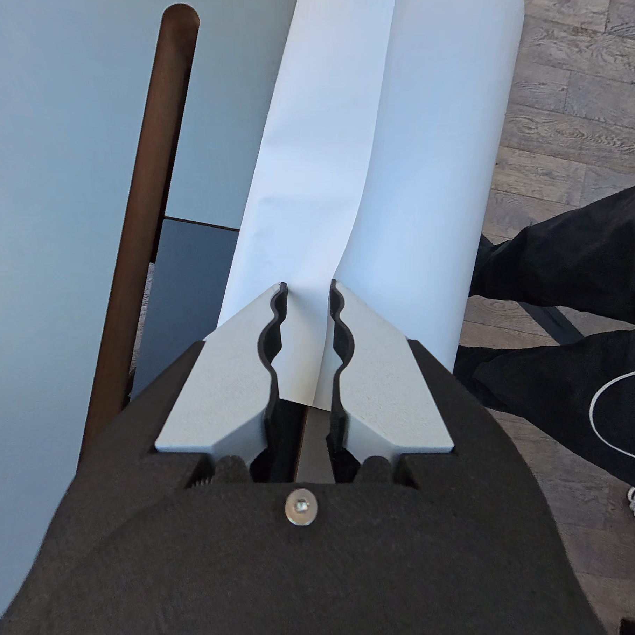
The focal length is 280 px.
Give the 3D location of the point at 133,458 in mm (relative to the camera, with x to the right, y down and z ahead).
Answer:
(-40, 31, 61)

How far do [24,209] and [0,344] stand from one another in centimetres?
7.3

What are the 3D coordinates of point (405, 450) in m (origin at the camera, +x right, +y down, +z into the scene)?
(0.020, 0.030, 0.064)

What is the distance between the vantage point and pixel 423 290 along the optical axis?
0.162 meters

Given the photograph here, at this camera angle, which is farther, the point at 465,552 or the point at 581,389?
the point at 581,389

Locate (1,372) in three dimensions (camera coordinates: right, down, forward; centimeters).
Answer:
(-16.8, 2.9, 14.6)

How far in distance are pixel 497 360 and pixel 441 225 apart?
0.513 metres

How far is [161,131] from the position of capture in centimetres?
15.4

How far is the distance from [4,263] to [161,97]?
124 millimetres

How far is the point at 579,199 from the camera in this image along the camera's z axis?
106.9cm

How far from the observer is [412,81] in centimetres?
16.0

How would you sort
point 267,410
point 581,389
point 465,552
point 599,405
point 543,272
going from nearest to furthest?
point 465,552 → point 267,410 → point 599,405 → point 581,389 → point 543,272

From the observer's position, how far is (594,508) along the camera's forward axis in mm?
1089

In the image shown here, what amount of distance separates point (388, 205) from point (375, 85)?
0.205 ft

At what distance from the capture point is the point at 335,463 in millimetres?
159

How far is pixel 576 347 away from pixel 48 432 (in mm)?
598

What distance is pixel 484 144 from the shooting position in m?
0.166

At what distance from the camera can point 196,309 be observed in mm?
153

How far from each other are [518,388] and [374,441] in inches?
21.11

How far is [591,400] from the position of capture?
350mm

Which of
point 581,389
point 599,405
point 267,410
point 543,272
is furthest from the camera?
point 543,272

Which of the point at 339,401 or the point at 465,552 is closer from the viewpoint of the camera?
the point at 465,552

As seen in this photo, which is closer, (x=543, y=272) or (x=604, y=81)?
(x=543, y=272)
